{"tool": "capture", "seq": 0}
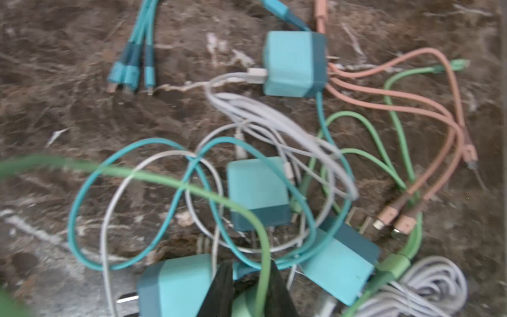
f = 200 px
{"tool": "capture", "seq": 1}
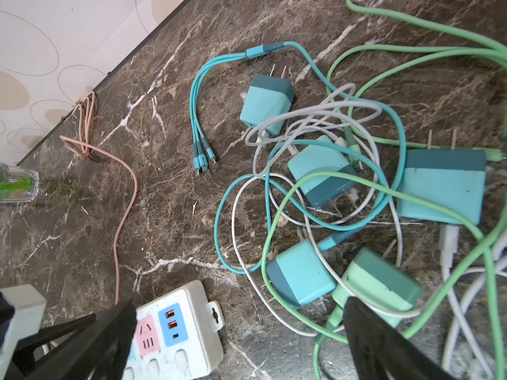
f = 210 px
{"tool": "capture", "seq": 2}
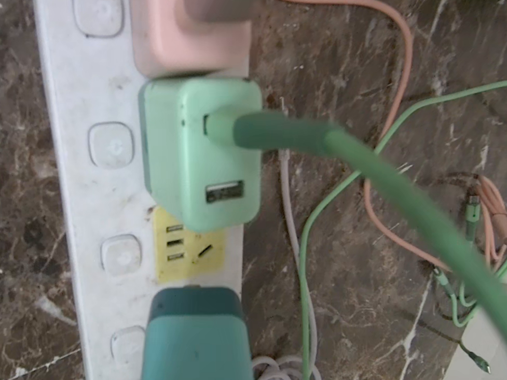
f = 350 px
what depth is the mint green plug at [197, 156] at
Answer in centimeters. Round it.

9 cm

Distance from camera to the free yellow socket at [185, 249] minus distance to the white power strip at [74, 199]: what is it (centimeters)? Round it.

3 cm

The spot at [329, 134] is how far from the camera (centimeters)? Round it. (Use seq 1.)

20 cm

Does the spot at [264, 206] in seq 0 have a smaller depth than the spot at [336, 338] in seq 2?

yes

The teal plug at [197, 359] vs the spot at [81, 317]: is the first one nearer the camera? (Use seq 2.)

yes

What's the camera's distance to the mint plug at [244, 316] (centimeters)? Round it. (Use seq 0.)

13 cm

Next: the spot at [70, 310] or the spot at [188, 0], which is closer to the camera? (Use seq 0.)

the spot at [70, 310]

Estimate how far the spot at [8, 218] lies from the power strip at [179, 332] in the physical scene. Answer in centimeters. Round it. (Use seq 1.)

58 cm

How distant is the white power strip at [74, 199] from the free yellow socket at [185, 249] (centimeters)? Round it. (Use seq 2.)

5 cm

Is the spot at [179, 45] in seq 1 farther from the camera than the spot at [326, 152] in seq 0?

yes

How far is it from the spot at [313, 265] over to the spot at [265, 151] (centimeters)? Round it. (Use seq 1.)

11 cm

